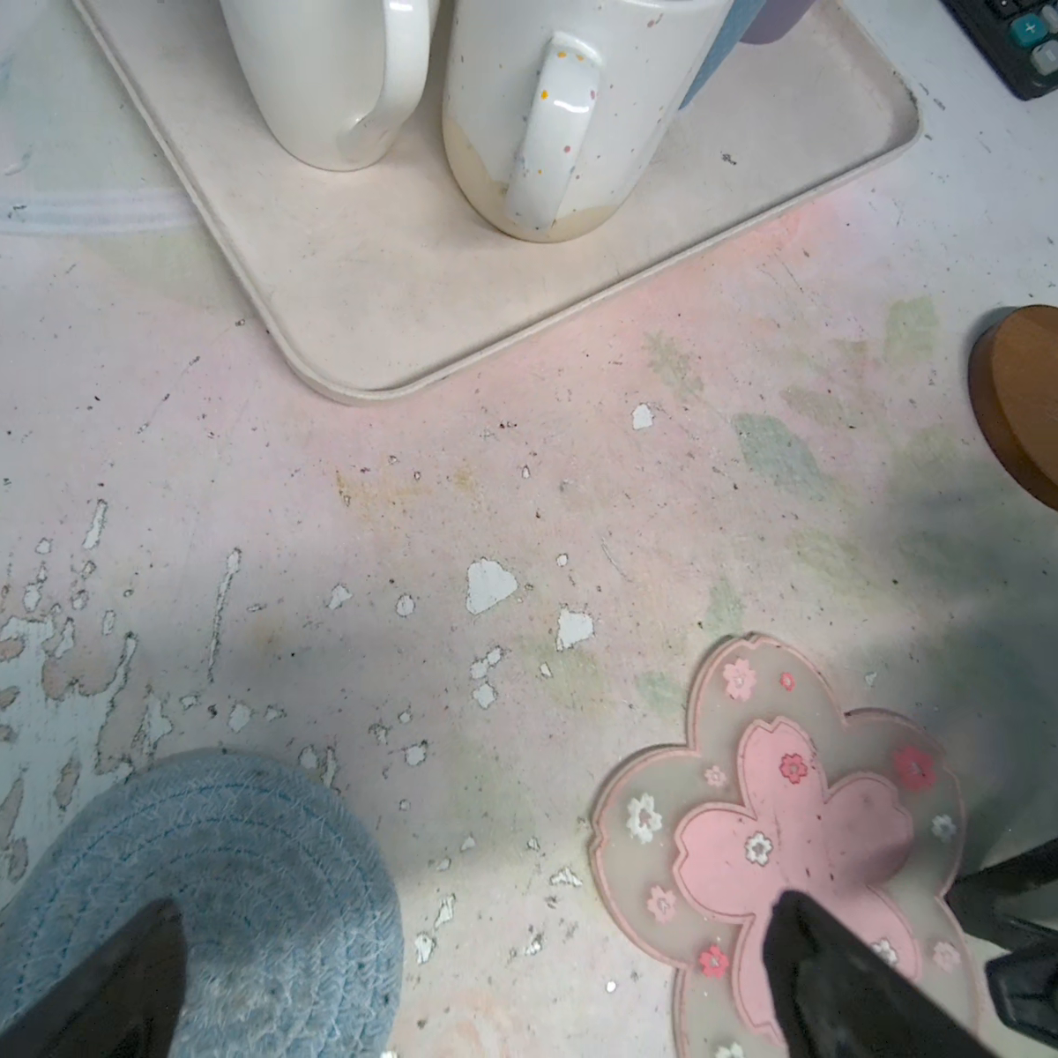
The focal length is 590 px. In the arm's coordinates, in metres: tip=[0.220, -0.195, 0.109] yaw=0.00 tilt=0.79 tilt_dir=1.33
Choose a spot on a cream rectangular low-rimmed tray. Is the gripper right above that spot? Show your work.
Cream rectangular low-rimmed tray: at (386, 284)
Spot straight below the gripper: (394, 840)
Offset right in the image: about -0.012 m
Offset up in the image: about 0.195 m
Image right, in the arm's axes = (cos(yaw), sin(yaw)) = (cos(0.00), sin(0.00)) = (1.000, 0.000)
Image up, in the arm's axes = (-sin(yaw), cos(yaw)) = (0.000, 1.000)
Move = offset right * image right + offset up * image up = -0.012 * (1.000, 0.000) + 0.195 * (0.000, 1.000) = (-0.012, 0.195) m
Target = tip + move = (0.220, -0.195) + (-0.012, 0.195) = (0.208, 0.000) m
Distance to move = sqrt((-0.012)^2 + 0.195^2) = 0.195 m
Lined up (within 0.02 m)? 0.195 >= 0.02, so no
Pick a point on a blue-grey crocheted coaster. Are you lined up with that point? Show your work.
Blue-grey crocheted coaster: at (222, 831)
Spot straight below the gripper: (394, 840)
Offset right in the image: about -0.052 m
Offset up in the image: about 0.004 m
Image right, in the arm's axes = (cos(yaw), sin(yaw)) = (cos(0.00), sin(0.00)) = (1.000, 0.000)
Image up, in the arm's axes = (-sin(yaw), cos(yaw)) = (0.000, 1.000)
Move = offset right * image right + offset up * image up = -0.052 * (1.000, 0.000) + 0.004 * (0.000, 1.000) = (-0.052, 0.004) m
Target = tip + move = (0.220, -0.195) + (-0.052, 0.004) = (0.168, -0.191) m
Distance to move = sqrt((-0.052)^2 + 0.004^2) = 0.052 m
Lined up (within 0.02 m)? 0.052 >= 0.02, so no
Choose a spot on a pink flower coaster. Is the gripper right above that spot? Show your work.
Pink flower coaster: at (809, 799)
Spot straight below the gripper: (394, 840)
Offset right in the image: about 0.155 m
Offset up in the image: about 0.009 m
Image right, in the arm's axes = (cos(yaw), sin(yaw)) = (cos(0.00), sin(0.00)) = (1.000, 0.000)
Image up, in the arm's axes = (-sin(yaw), cos(yaw)) = (0.000, 1.000)
Move = offset right * image right + offset up * image up = 0.155 * (1.000, 0.000) + 0.009 * (0.000, 1.000) = (0.155, 0.009) m
Target = tip + move = (0.220, -0.195) + (0.155, 0.009) = (0.375, -0.186) m
Distance to move = sqrt(0.155^2 + 0.009^2) = 0.155 m
Lined up (within 0.02 m)? 0.155 >= 0.02, so no
